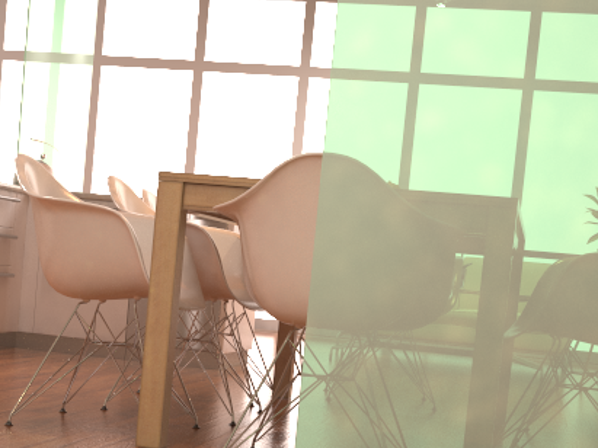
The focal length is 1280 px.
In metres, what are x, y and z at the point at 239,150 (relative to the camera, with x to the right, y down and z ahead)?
(-0.57, -0.68, 12.26)

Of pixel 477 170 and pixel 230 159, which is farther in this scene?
pixel 230 159

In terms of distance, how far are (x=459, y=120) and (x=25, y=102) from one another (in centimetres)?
711

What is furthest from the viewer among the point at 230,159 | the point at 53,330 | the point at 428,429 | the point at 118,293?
the point at 230,159

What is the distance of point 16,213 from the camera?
23.1 feet

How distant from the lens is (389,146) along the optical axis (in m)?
2.18

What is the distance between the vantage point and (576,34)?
84.3 inches

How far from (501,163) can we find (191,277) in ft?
7.67

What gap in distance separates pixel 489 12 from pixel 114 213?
1.89 m

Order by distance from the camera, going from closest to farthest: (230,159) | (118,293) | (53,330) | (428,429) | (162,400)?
1. (428,429)
2. (162,400)
3. (118,293)
4. (53,330)
5. (230,159)

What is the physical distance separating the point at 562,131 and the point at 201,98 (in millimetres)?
10360

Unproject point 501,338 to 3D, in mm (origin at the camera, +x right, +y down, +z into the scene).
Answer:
(333, 189, 2132)

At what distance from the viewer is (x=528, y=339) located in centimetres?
212

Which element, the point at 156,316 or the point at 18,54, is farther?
the point at 18,54

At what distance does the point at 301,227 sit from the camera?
3.36 meters

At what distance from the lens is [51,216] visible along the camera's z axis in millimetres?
3928

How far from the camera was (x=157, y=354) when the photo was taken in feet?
12.2

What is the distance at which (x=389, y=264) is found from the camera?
217cm

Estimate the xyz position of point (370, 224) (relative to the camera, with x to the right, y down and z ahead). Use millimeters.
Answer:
(119, 3, 2185)

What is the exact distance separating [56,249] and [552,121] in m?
2.16

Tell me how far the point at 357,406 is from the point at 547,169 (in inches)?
19.7

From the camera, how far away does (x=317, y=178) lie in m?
3.32
